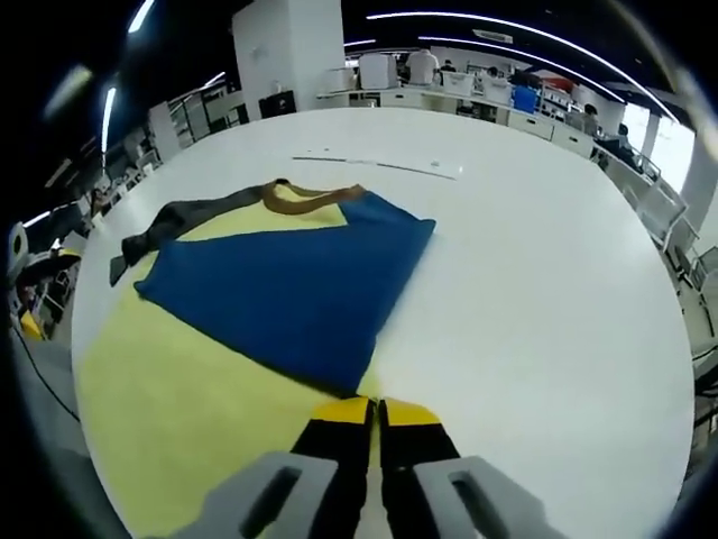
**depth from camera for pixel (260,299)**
Maybe 16.1 cm.

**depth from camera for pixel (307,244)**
Maybe 19.4 cm.

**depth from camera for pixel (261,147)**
Maybe 48.6 cm.

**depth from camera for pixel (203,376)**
Maybe 12.7 cm.

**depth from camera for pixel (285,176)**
Maybe 32.1 cm.

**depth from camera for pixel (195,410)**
Maybe 11.1 cm.

